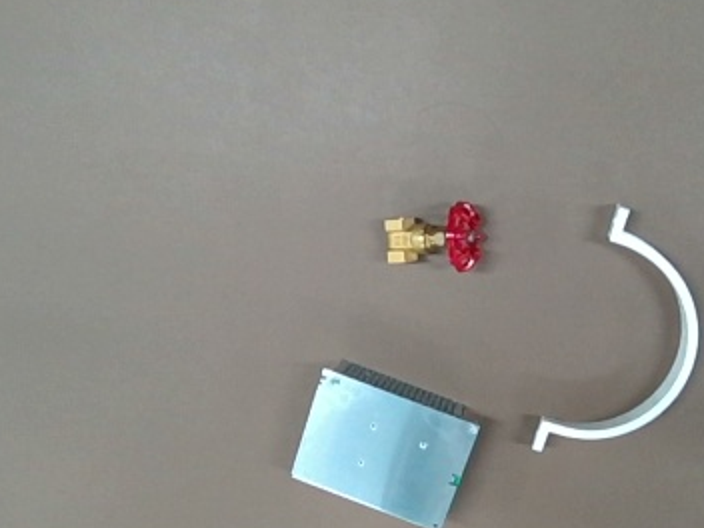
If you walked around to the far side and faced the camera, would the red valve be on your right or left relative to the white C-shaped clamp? Right
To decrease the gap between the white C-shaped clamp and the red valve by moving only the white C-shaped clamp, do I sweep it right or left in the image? Left
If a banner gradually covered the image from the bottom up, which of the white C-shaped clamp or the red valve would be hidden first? The white C-shaped clamp
